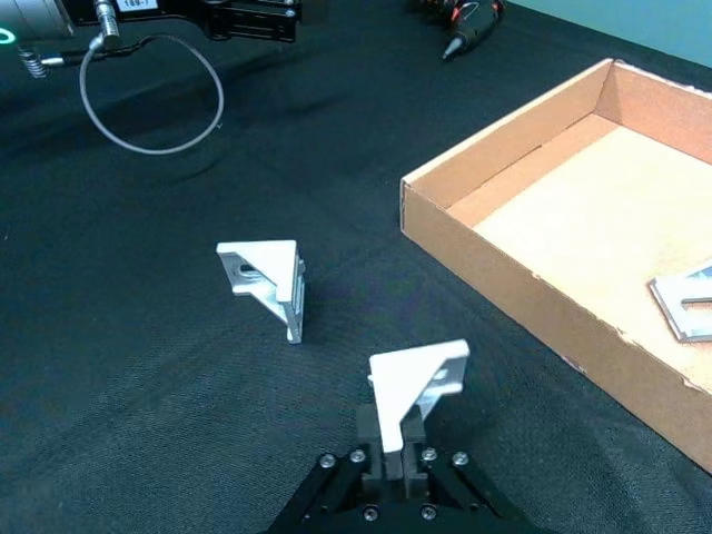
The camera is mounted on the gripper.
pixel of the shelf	No shelf in this image
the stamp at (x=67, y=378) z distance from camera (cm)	Not in the image
small silver metal angle iron pixel	(x=417, y=382)
point-to-point distance pixel (x=185, y=414)–pixel (x=565, y=470) (cm)	16.5
distance camera to pixel (x=343, y=498) (cm)	11.8
